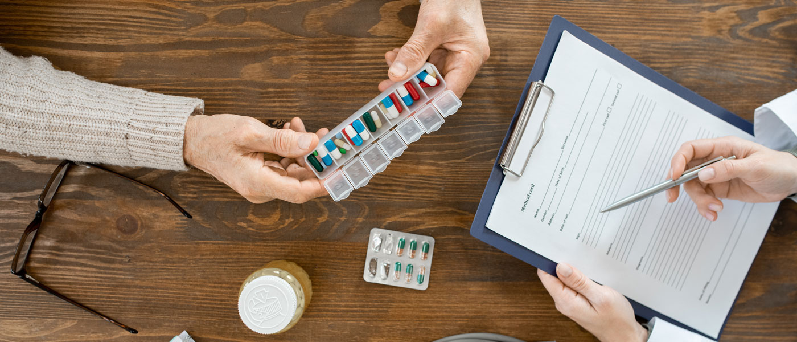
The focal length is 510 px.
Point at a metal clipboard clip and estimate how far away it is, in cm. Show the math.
Position in the image: (521, 131)
Edges: (509, 172), (542, 82)
Size in pixels = √((542 - 509)² + (172 - 82)²) = 96 px
Actual size ≈ 8.9 cm
Distance from the camera = focal length · actual size / size in pixels = 510 · 8.9 / 96 = 47.3 cm
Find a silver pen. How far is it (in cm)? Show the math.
Position in the image: (664, 184)
Edges: (600, 211), (734, 155)
Size in pixels = √((734 - 600)² + (211 - 155)²) = 145 px
Actual size ≈ 13.6 cm
Distance from the camera = focal length · actual size / size in pixels = 510 · 13.6 / 145 = 47.8 cm
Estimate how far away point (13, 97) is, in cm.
45.6
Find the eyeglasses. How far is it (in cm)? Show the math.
Position in the image: (37, 224)
Edges: (37, 286), (101, 167)
Size in pixels = √((101 - 37)² + (286 - 167)²) = 135 px
Actual size ≈ 13.6 cm
Distance from the camera = focal length · actual size / size in pixels = 510 · 13.6 / 135 = 51.4 cm
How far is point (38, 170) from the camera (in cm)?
51.3
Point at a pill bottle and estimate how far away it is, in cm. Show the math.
Position in the image: (274, 297)
Edges: (246, 324), (303, 269)
Size in pixels = √((303 - 246)² + (324 - 269)²) = 79 px
Actual size ≈ 7.2 cm
Distance from the camera = focal length · actual size / size in pixels = 510 · 7.2 / 79 = 46.5 cm
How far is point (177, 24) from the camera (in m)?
0.519
